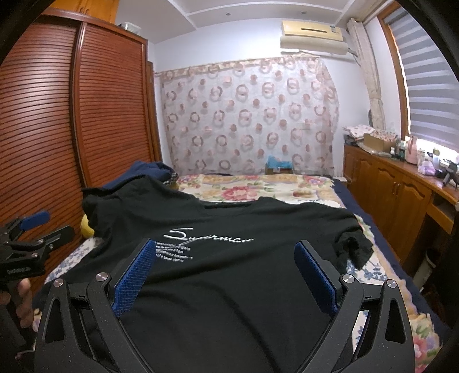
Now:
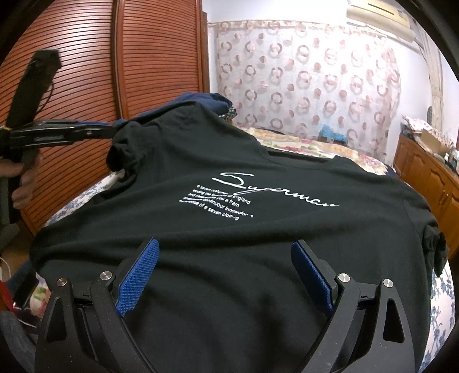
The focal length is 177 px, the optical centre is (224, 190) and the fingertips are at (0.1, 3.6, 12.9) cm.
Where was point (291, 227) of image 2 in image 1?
[215, 260]
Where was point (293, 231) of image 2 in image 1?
[220, 262]
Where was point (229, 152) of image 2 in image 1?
[174, 213]
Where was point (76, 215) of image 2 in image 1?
[73, 272]
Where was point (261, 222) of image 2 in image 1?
[198, 260]
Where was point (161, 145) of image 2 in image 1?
[123, 214]
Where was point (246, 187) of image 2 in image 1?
[188, 238]
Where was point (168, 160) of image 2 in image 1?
[131, 224]
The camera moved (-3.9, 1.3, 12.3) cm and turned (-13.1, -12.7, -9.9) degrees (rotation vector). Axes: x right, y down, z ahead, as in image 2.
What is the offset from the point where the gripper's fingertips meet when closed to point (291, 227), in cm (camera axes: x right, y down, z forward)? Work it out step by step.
Same point in image 1: (215, 260)
Lens distortion: too large to triangulate
Depth ≈ 18.2 cm
Right of the camera ≈ 7.4 cm
Down from the camera ≈ 4.0 cm
From the fingertips = (right, down, depth) - fingertips = (7.4, 4.0, 18.2) - (0.1, 3.6, 12.9) = (7.3, 0.4, 5.3) cm
Would the fingertips close on that exact spot? no
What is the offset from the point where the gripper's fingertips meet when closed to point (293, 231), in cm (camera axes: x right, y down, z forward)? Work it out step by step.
Same point in image 1: (220, 262)
Lens distortion: too large to triangulate
Depth ≈ 17.7 cm
Right of the camera ≈ 7.4 cm
Down from the camera ≈ 4.4 cm
From the fingertips = (right, down, depth) - fingertips = (7.4, 4.4, 17.7) - (0.1, 3.6, 12.9) = (7.3, 0.8, 4.8) cm
Would the fingertips close on that exact spot? no
